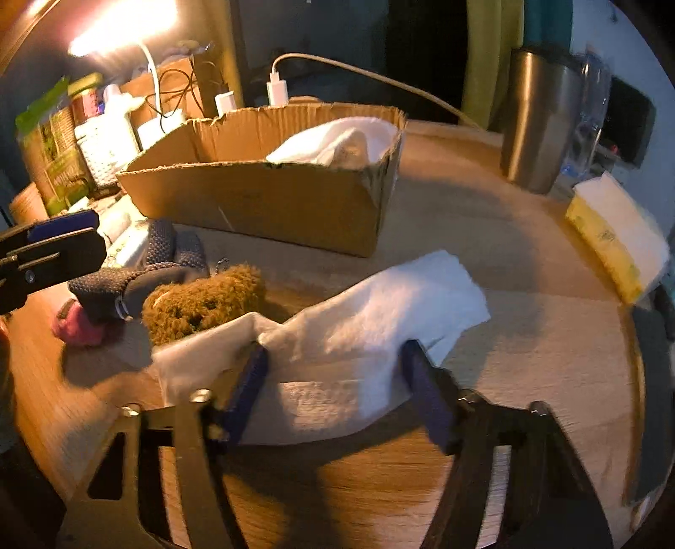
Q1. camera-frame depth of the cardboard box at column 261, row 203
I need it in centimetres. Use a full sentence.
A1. Along the camera's viewing axis, the cardboard box at column 261, row 203 is 15.6 cm out.

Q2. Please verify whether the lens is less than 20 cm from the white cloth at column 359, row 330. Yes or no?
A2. yes

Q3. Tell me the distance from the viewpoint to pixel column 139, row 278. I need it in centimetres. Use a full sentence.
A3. The depth at pixel column 139, row 278 is 13.4 cm.

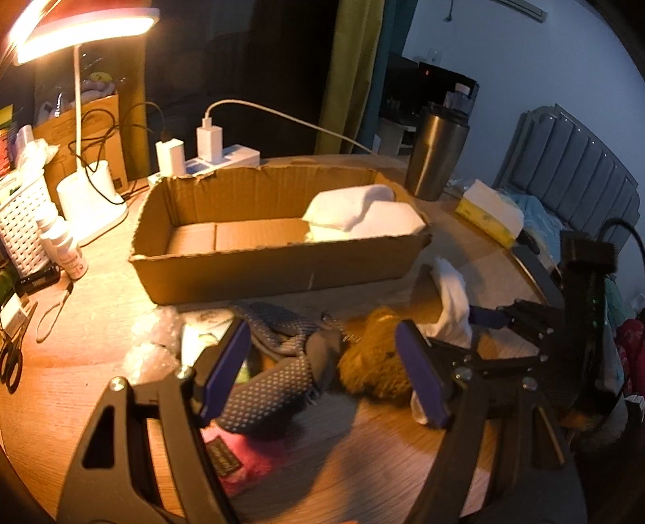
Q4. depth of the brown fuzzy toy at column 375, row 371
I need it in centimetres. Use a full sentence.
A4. Along the camera's viewing axis, the brown fuzzy toy at column 375, row 371 is 15.2 cm out.

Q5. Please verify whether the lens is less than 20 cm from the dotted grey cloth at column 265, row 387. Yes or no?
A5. yes

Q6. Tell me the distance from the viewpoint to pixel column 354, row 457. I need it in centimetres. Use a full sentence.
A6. The depth at pixel column 354, row 457 is 12.7 cm.

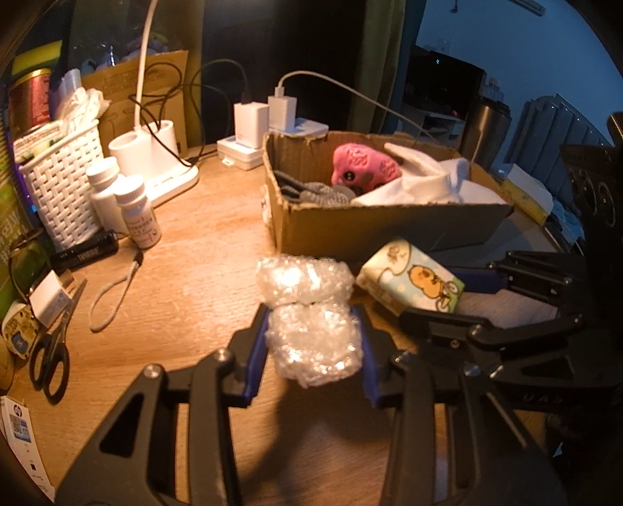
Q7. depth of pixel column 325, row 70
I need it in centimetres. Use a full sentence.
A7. Along the camera's viewing axis, pixel column 325, row 70 is 72.0 cm out.

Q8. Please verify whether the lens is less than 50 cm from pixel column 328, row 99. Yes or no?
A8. no

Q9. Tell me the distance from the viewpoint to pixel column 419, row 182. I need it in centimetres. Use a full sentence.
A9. The depth at pixel column 419, row 182 is 19.2 cm.

